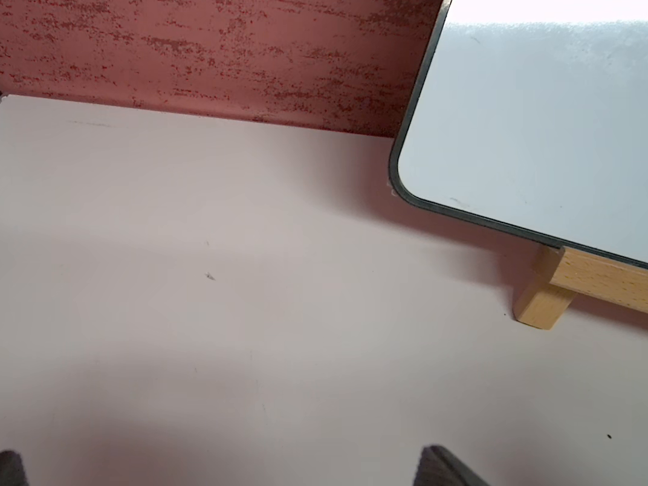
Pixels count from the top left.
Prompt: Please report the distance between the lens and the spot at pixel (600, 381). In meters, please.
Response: roughly 0.284 meters

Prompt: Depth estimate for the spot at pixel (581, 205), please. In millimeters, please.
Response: roughly 270 millimeters

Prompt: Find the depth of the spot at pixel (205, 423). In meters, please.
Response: roughly 0.192 meters

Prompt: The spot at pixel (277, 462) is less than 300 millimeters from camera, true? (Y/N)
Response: Y

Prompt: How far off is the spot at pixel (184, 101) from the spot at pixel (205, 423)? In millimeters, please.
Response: roughly 335 millimeters

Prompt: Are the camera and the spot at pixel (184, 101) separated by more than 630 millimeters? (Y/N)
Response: N

